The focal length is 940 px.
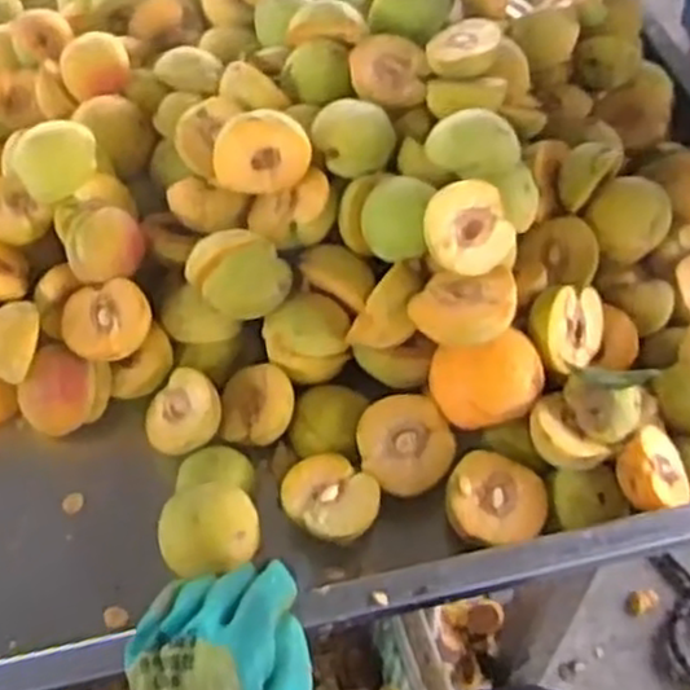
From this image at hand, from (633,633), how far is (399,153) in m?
0.64

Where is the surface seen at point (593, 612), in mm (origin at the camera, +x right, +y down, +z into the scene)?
(274, 296, 1050)

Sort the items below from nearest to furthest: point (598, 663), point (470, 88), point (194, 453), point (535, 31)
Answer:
point (194, 453) → point (470, 88) → point (535, 31) → point (598, 663)

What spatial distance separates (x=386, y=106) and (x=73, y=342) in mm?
292

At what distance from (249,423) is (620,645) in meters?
0.59

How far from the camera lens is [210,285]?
0.65m

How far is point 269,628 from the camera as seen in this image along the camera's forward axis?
0.50m

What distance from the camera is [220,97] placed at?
2.297 feet

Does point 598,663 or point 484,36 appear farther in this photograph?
point 598,663

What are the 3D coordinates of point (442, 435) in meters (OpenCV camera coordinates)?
(0.066, 0.062, 0.642)

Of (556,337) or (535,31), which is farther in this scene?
(535,31)

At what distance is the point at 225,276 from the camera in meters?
0.65

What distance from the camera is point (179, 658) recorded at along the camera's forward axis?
1.618 ft

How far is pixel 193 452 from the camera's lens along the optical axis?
638mm

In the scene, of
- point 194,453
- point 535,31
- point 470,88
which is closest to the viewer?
point 194,453

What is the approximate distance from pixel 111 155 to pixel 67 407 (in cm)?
20.9

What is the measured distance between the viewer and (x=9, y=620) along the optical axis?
23.68 inches

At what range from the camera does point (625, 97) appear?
814 millimetres

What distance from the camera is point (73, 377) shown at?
65.7cm

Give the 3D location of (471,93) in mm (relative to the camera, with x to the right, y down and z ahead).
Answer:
(95, -188, 700)

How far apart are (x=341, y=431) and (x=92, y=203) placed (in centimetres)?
24.8

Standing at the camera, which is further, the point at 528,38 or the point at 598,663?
the point at 598,663

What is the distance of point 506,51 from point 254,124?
0.21 meters
